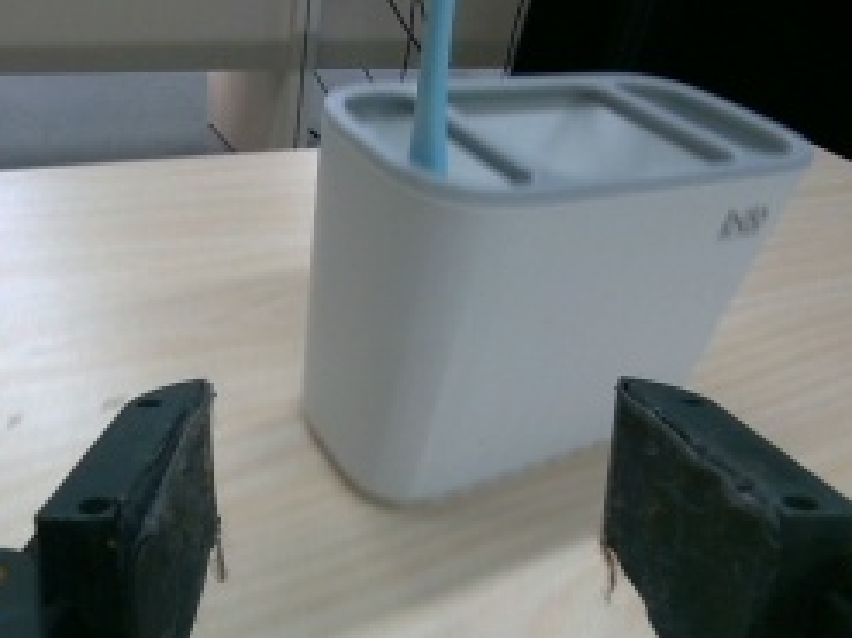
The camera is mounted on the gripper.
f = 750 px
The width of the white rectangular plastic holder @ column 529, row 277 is 13.9 cm.
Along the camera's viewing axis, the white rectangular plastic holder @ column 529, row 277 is 19.4 cm out.
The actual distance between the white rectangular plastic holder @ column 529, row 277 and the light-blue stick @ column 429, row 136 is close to 4.5 cm.
